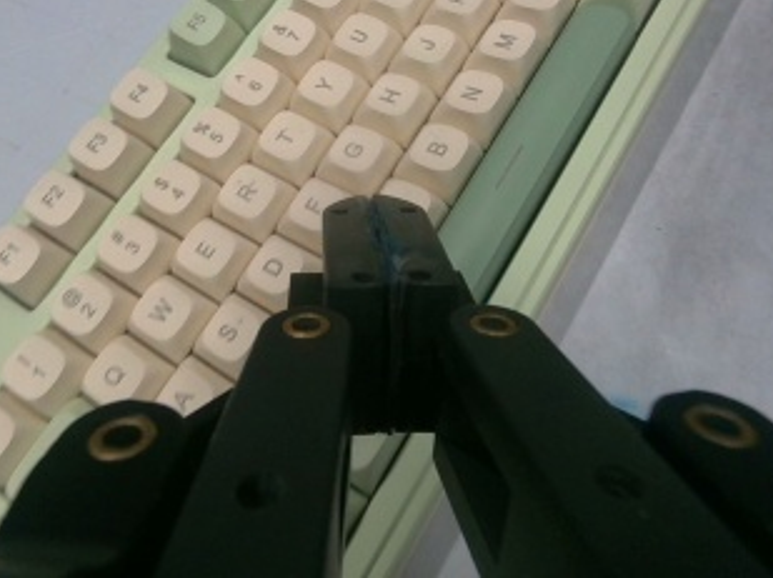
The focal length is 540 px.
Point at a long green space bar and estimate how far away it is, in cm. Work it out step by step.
Location: (541, 118)
Edge pixels: (505, 120), (565, 156)
Size in pixels = √((565 − 505)² + (156 − 120)²) = 70 px
Physical size ≈ 1.8 cm
Depth = focal length × physical size ÷ size in pixels = 540 × 1.8 ÷ 70 = 13.9 cm
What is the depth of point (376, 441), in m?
0.12
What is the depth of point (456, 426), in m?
0.08
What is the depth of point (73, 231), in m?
0.15
